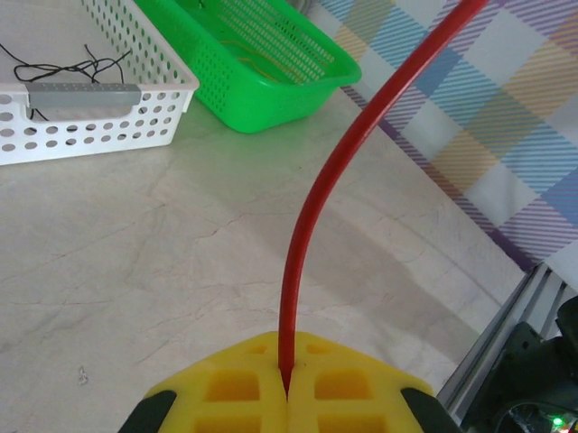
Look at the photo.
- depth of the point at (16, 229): 10.2 inches
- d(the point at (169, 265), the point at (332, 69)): 16.5 inches
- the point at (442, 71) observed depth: 25.8 inches
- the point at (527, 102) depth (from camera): 22.7 inches
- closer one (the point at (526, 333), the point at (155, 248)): the point at (155, 248)
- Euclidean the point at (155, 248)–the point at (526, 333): 17.7 inches
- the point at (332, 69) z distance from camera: 22.0 inches
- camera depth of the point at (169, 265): 11.6 inches
